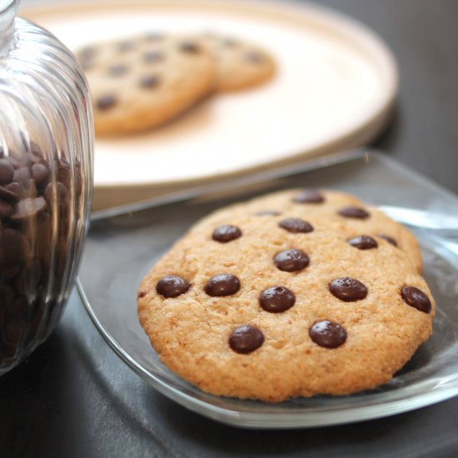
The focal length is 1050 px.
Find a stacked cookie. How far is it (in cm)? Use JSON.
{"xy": [288, 297], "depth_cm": 27.6}
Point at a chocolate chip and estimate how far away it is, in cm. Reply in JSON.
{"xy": [348, 289], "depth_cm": 27.9}
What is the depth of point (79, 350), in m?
0.29
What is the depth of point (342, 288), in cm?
27.9
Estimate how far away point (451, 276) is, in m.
0.30
